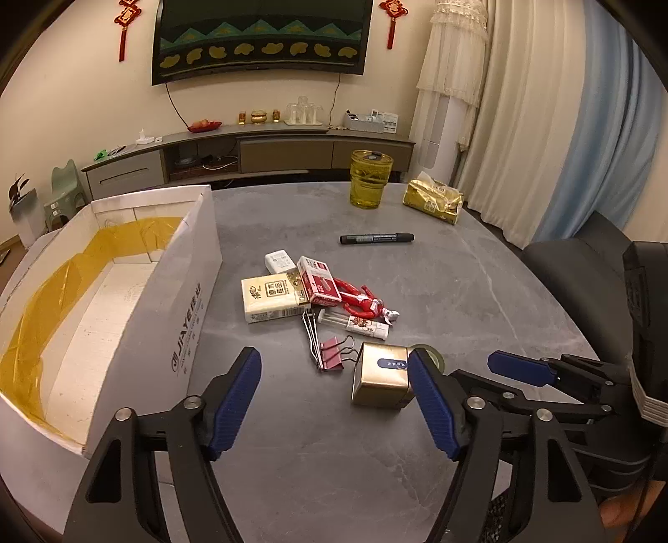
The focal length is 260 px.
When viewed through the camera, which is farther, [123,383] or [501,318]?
[501,318]

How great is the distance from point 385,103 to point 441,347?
2011 millimetres

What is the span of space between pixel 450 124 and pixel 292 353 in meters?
1.869

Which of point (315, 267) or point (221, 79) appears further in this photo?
point (221, 79)

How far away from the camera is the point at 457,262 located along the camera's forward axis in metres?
0.423

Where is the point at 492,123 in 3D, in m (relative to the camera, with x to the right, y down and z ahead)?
(1.159, -1.170, 1.341)

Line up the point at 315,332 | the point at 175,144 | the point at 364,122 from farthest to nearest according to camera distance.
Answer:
the point at 364,122, the point at 175,144, the point at 315,332

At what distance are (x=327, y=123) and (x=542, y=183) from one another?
1.558 metres

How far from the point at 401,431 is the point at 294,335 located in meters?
0.153

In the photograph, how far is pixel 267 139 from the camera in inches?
51.40

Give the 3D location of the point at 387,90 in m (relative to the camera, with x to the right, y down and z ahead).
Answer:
(0.415, -1.482, 1.540)

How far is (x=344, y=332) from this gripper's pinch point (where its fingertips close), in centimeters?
16.0

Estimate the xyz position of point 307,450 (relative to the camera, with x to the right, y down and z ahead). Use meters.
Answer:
(-0.023, 0.145, 0.188)

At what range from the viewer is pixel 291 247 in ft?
1.310

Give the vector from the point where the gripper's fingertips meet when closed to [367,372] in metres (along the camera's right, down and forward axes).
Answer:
(0.028, 0.038, 0.071)

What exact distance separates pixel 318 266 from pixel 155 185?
61.29 inches

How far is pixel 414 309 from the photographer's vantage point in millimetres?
327

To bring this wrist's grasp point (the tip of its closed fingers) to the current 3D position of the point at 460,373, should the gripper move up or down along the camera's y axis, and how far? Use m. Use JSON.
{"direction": "down", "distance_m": 0.022}

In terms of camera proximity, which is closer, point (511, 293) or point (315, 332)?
point (315, 332)

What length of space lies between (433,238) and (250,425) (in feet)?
1.446

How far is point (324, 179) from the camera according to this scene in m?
1.656

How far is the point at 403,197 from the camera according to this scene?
56.4cm

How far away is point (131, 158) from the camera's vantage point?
41.54 inches

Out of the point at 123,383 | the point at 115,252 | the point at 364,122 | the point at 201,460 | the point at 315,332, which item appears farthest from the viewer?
the point at 364,122

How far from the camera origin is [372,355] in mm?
214

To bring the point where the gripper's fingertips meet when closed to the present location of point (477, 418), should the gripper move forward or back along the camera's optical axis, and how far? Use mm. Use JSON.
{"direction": "back", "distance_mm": 66}

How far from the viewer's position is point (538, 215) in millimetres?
1206
